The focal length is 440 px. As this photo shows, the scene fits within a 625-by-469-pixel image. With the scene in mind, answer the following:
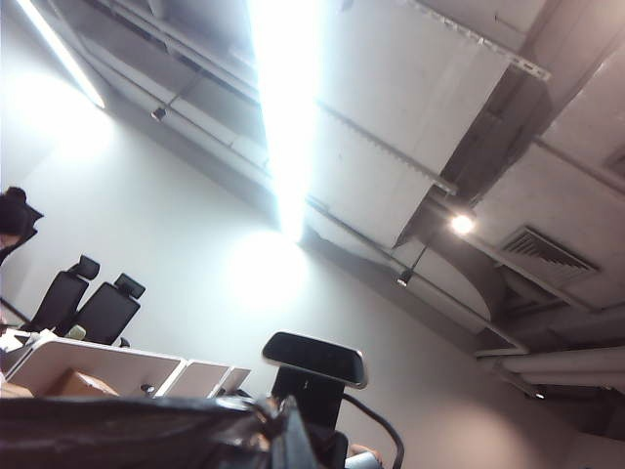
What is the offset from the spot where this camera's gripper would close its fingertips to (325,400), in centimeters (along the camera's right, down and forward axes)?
(1.3, 7.4, 20.8)

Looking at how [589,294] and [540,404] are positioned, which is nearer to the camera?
[589,294]

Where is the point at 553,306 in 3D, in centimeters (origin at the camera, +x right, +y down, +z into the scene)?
(219.2, 66.6, 420.4)

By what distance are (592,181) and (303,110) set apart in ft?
6.217

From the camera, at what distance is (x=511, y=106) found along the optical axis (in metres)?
2.656

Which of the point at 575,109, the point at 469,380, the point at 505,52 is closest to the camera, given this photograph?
the point at 505,52

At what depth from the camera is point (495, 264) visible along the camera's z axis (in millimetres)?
4493

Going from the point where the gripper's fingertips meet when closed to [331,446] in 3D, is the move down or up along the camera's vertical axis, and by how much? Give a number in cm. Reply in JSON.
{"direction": "down", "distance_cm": 8.6}

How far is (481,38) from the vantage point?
1.947 meters

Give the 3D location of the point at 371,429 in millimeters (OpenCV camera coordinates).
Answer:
(521, 1989, 4569)

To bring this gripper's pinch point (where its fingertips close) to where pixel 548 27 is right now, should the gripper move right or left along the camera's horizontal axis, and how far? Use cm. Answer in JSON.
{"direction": "right", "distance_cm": 106.7}

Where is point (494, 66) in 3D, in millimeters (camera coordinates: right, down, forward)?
(792, -770, 2032)

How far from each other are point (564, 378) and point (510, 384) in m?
1.196

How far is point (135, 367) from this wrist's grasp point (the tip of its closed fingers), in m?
1.811

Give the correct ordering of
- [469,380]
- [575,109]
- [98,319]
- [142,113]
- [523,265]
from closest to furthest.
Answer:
[575,109] → [523,265] → [98,319] → [469,380] → [142,113]

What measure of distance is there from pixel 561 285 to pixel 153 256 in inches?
161.01

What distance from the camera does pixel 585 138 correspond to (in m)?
2.312

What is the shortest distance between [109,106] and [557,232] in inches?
212.97

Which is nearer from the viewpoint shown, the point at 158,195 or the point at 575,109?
the point at 575,109

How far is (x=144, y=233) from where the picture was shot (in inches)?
202.11

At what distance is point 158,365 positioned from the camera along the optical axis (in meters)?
1.934

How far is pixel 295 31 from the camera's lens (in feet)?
8.438

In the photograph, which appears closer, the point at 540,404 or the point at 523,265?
the point at 523,265

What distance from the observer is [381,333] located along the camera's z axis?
507.9 cm

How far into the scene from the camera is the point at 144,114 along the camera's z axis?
581.1 centimetres

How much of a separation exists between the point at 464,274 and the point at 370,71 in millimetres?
2458

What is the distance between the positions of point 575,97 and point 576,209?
864mm
